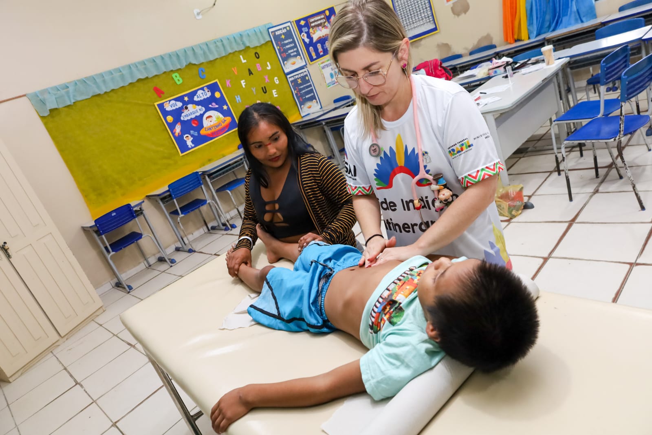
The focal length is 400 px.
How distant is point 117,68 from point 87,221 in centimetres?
189

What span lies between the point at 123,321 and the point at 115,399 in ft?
3.54

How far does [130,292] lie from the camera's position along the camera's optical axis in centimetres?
435

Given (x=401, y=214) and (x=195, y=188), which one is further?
(x=195, y=188)

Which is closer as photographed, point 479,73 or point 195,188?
point 479,73

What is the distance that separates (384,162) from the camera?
1.31m

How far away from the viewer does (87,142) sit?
15.2 ft

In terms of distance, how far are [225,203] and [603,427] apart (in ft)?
17.6

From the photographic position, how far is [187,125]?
5.42 metres

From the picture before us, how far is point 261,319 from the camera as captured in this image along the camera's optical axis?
1523 mm

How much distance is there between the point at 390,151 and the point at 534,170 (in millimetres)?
3100

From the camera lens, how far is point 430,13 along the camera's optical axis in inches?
266

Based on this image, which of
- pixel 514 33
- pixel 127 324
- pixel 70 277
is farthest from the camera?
pixel 514 33

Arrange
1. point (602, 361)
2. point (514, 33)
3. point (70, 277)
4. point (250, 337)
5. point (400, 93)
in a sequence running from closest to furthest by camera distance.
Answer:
point (602, 361), point (400, 93), point (250, 337), point (70, 277), point (514, 33)

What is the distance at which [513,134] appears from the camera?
341 centimetres

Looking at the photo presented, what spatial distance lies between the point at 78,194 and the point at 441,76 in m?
4.34

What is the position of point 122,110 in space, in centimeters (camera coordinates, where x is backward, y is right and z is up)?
(-487, -251, 132)

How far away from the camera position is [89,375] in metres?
2.96

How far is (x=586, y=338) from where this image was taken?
2.99 feet

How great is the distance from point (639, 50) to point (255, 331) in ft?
18.6

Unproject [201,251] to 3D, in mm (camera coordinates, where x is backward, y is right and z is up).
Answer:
(-4785, -1505, -414)

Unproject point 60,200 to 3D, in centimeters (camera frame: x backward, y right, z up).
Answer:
(-443, -297, 19)

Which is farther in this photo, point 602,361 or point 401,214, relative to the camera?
point 401,214
